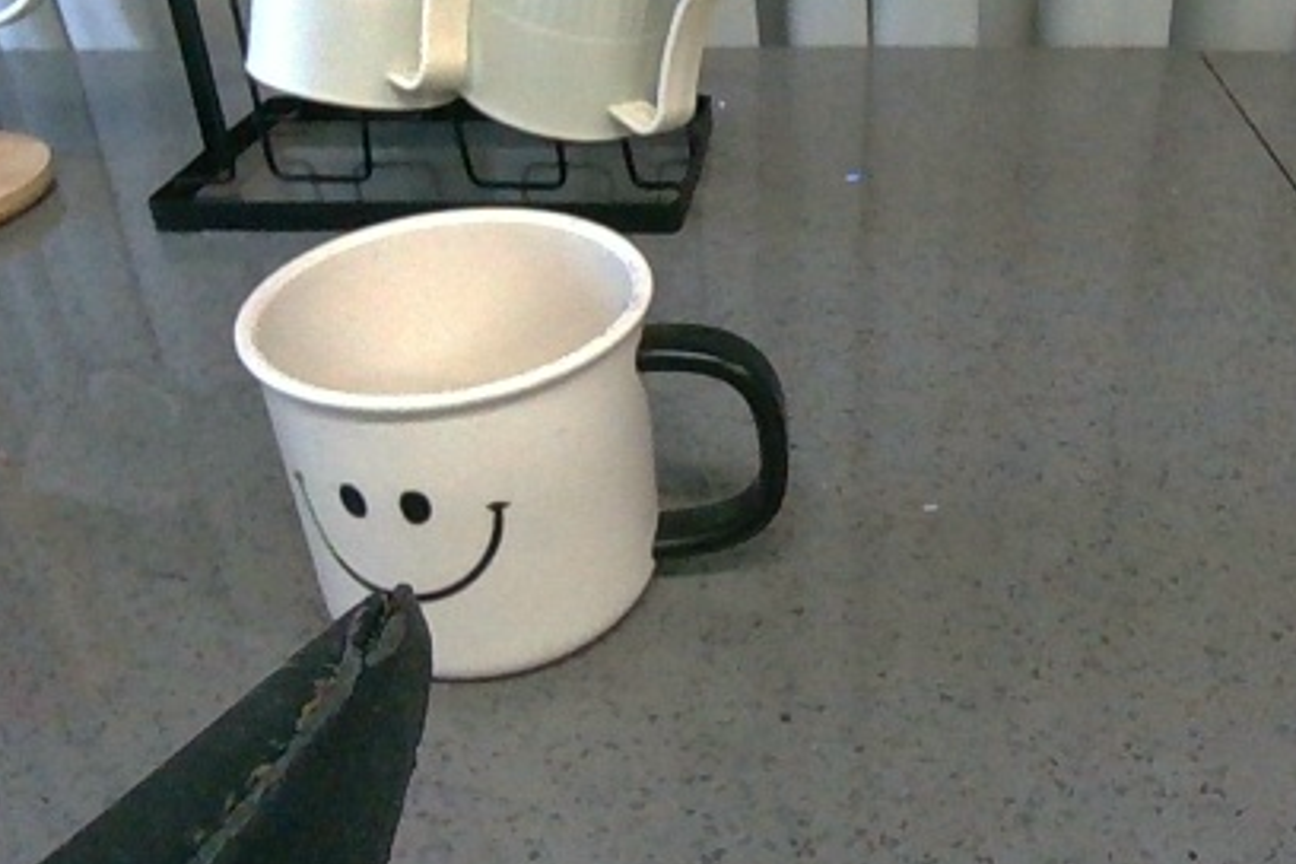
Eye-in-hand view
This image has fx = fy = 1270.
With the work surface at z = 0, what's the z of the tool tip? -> 15.8 cm
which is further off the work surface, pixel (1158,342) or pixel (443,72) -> Pixel (443,72)
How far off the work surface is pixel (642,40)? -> 8.7 cm
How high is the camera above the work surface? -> 22.8 cm
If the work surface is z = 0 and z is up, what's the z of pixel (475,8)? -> 10.0 cm
